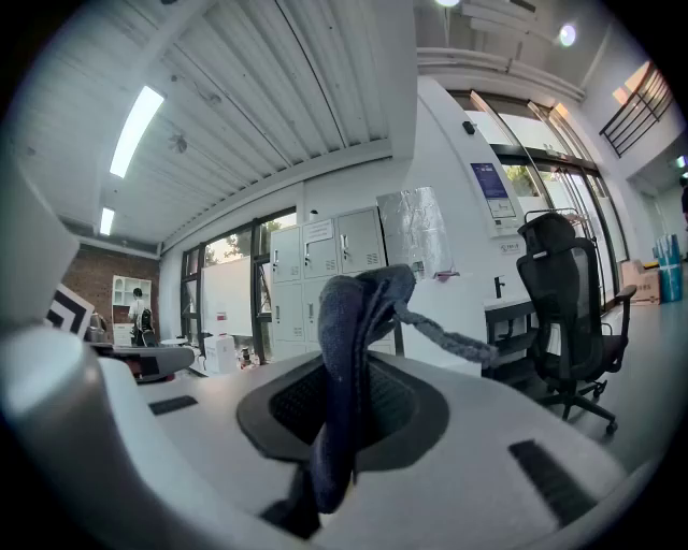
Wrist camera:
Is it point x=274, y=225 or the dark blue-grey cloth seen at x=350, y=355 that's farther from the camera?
Point x=274, y=225
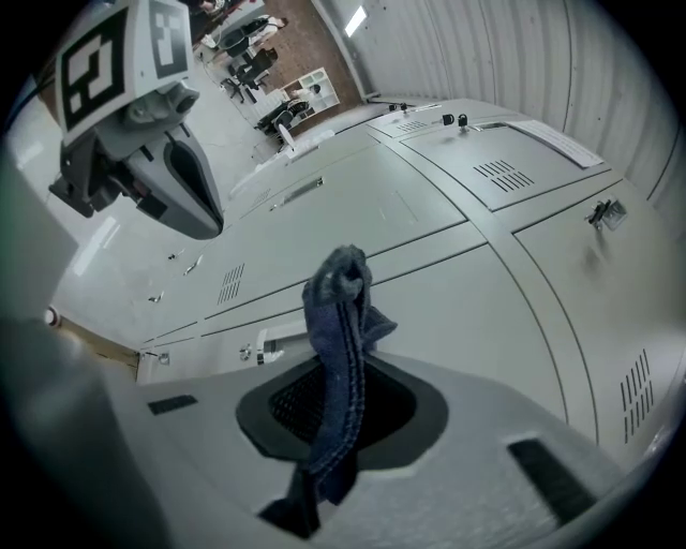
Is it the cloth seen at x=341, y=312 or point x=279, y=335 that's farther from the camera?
Point x=279, y=335
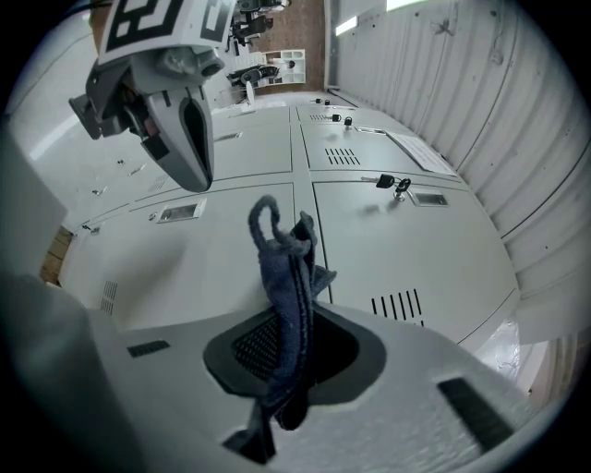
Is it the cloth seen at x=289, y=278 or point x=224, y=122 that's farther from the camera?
Point x=224, y=122
